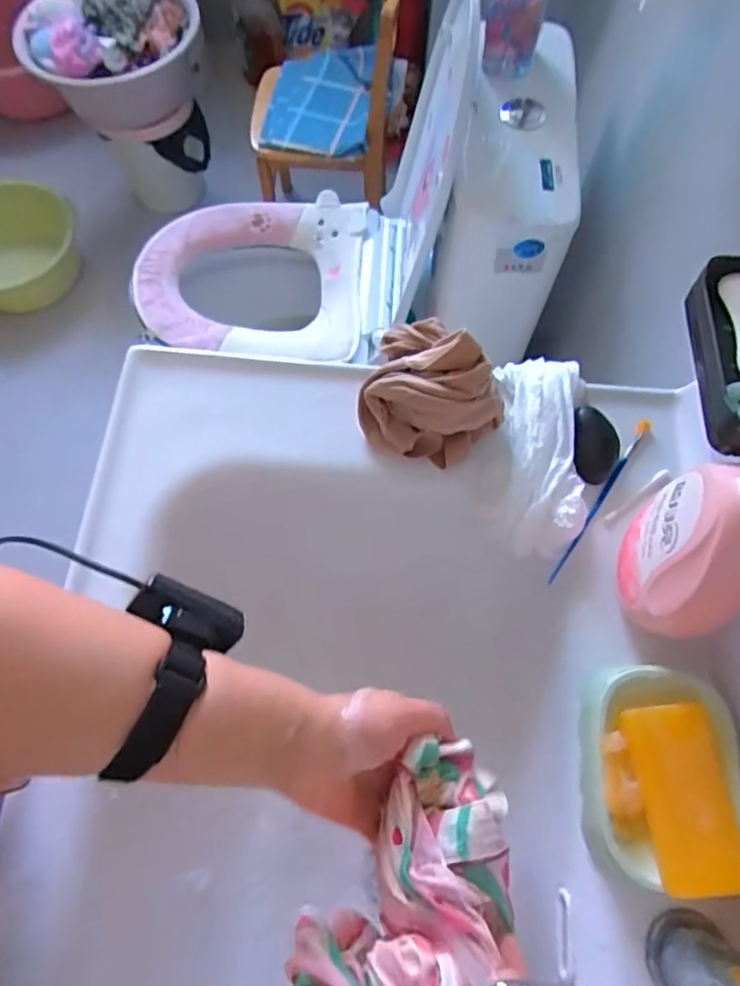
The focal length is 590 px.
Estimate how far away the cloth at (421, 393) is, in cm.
45.4
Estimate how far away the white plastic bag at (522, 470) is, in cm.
47.8
